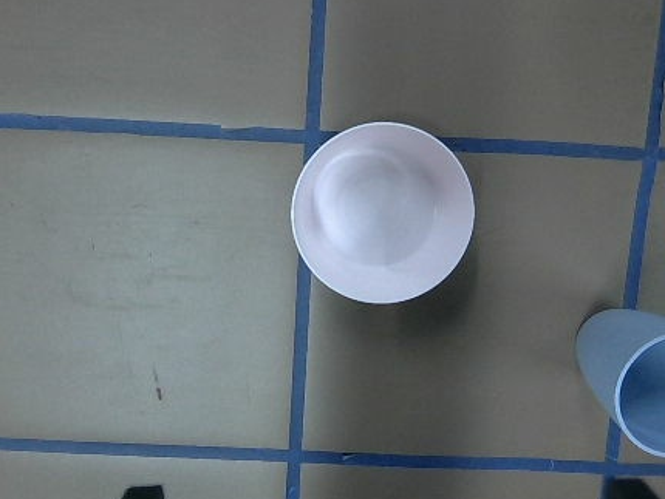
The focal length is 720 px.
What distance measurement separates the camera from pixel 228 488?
0.54m

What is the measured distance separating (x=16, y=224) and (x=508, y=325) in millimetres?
360

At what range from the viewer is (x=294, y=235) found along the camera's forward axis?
20.10 inches

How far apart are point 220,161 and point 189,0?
110 millimetres

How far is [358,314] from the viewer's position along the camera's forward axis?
0.52 meters

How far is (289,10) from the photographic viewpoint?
19.04 inches

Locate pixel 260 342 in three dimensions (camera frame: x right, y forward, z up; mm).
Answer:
(-53, 524, -68)

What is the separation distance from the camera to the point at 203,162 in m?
0.50

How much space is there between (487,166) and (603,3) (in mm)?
134

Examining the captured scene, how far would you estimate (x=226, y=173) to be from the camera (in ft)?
1.65

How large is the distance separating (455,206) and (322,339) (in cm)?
13.7

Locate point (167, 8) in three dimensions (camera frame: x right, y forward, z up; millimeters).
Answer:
(-112, 481, 164)

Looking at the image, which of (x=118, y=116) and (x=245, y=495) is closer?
(x=118, y=116)

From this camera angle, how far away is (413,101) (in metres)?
0.50

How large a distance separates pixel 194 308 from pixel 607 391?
0.929 ft

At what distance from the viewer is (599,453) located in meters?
0.55

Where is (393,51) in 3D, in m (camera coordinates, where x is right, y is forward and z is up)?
(0.042, 0.490, 0.136)

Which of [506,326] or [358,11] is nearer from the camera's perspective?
[358,11]

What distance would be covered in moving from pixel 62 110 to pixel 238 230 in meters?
0.15

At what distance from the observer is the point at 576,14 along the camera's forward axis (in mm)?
489

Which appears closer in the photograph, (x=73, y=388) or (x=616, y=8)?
(x=616, y=8)
